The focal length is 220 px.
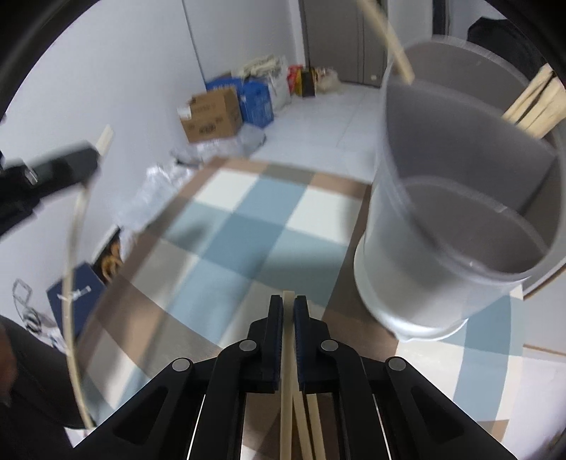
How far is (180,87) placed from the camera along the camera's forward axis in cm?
74.0

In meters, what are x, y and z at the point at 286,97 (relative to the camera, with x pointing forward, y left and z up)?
(1.210, 0.018, 0.967)

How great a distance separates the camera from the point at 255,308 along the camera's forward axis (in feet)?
0.523

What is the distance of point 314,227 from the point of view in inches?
7.75

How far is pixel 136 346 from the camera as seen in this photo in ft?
0.467

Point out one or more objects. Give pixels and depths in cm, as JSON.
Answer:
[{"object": "holder", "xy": [456, 226], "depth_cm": 6.4}, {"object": "bench", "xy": [226, 226], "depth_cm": 20.7}]

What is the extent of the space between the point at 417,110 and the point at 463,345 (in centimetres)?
17.1

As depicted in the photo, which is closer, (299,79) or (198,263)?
(198,263)

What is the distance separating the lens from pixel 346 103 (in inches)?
51.74

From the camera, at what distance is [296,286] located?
167 mm

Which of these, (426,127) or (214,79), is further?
(214,79)

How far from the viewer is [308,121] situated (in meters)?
1.140

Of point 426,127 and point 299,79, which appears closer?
point 426,127

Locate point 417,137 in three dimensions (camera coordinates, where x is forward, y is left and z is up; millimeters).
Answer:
(79, -59, 49)

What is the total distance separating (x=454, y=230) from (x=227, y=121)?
0.963 m

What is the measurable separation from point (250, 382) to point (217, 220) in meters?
0.179

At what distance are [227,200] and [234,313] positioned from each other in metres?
0.126

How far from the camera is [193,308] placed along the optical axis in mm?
163
